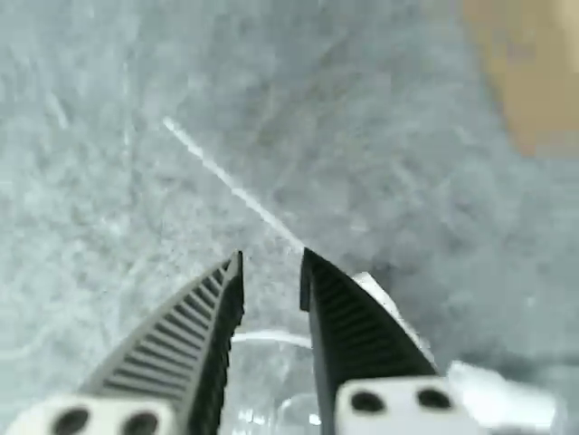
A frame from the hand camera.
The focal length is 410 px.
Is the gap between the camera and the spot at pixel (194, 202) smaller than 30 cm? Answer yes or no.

Yes.

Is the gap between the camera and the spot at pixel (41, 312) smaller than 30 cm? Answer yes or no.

Yes.

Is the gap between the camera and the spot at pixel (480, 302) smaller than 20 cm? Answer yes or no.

Yes.

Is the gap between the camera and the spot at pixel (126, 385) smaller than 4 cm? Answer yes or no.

No.

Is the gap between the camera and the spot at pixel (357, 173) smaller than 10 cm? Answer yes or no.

No.

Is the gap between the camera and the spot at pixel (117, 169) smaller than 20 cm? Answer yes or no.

Yes.

